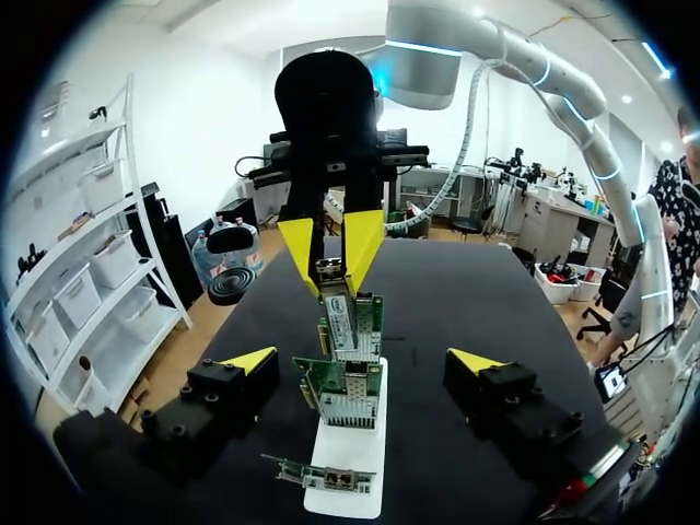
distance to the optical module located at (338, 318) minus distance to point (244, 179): -2.311 meters
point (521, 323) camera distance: 0.357 meters
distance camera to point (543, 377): 0.248 meters
